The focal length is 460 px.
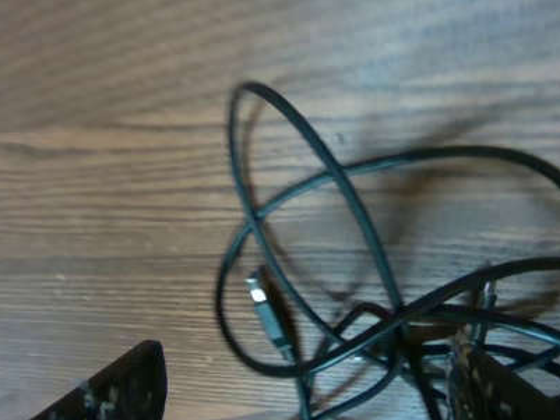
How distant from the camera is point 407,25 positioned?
0.182m

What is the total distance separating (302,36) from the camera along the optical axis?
197 millimetres

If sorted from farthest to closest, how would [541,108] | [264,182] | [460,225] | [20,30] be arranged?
1. [20,30]
2. [264,182]
3. [460,225]
4. [541,108]

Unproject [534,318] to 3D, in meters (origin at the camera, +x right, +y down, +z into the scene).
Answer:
(0.113, 0.048, 0.193)

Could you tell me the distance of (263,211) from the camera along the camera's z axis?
0.722 feet

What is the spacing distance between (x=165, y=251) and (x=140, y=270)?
20 mm

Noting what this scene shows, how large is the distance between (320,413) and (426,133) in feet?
0.505

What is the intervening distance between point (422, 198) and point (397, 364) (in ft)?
0.269

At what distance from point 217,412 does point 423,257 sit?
5.84 inches

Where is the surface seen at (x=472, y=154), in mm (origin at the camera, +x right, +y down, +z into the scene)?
(81, -23, 184)

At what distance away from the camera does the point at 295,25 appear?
197 millimetres

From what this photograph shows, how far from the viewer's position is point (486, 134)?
182 millimetres

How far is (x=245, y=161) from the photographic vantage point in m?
0.219

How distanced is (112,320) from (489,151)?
219 millimetres

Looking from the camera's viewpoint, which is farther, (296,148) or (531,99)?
(296,148)

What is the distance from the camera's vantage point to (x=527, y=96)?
0.569 feet

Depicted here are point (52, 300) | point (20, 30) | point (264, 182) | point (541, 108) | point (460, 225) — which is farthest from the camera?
point (52, 300)

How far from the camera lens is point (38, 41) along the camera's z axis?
0.788 ft

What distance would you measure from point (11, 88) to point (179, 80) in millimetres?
102

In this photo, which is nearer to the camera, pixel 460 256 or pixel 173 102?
pixel 460 256

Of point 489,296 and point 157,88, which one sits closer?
point 489,296

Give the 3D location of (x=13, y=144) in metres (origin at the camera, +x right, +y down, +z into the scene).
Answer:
(-0.147, -0.036, 0.261)

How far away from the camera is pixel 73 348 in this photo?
28.2 centimetres
